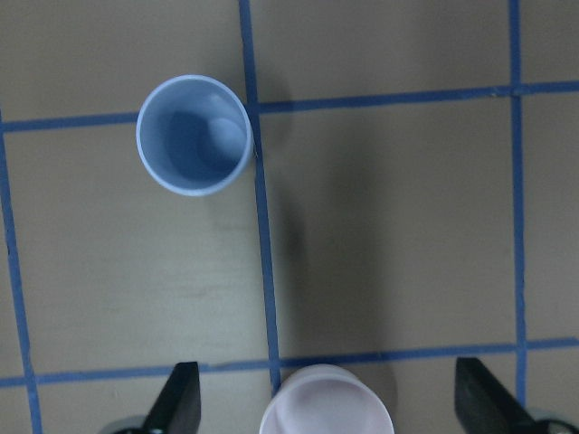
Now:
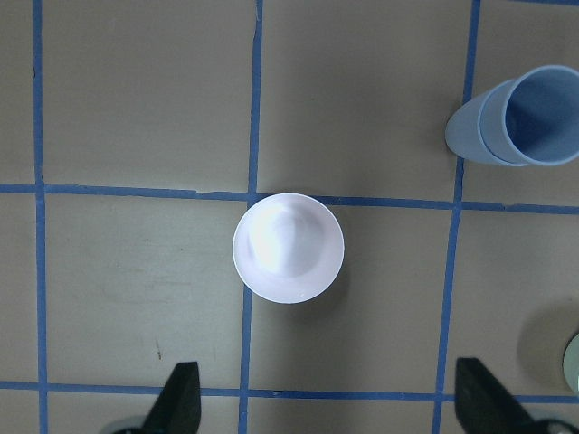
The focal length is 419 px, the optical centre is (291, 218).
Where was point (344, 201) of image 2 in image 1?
[386, 358]
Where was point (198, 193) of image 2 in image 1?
[211, 365]
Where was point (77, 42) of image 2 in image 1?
[54, 212]
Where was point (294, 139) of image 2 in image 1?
[318, 293]
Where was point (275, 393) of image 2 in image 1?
out of view
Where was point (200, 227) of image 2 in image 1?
[218, 405]
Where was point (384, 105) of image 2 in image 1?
[423, 241]
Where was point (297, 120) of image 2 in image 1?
[319, 271]
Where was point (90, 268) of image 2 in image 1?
out of view
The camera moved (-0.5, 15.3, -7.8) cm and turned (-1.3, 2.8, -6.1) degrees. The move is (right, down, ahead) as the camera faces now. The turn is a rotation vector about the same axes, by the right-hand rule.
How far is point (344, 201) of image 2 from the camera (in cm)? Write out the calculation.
Same point in image 1: (386, 358)
Lens distortion: small
With the camera's turn undone = (386, 358) rotated by (1.3, -2.8, 6.1) degrees = (350, 354)
Disparity in y = 354 - 201 = 153 px
Pixels from centre = 354 - 218 = 136 px
Depth = (focal length * move down - pixels from centre * move ahead) / disparity = (419 * 15.3 - 136 * (-7.8)) / 153 = (6410.7 - (-1060.8)) / 153 = 7471.5 / 153 = 48.8 cm
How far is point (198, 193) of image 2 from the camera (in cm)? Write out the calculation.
Same point in image 1: (211, 365)
Lens distortion: small
With the camera's turn undone = (211, 365) rotated by (1.3, -2.8, 6.1) degrees = (175, 346)
Disparity in y = 346 - 193 = 153 px
Pixels from centre = 346 - 218 = 128 px
Depth = (focal length * move down - pixels from centre * move ahead) / disparity = (419 * 15.3 - 128 * (-7.8)) / 153 = (6410.7 - (-998.4)) / 153 = 7409.1 / 153 = 48.4 cm
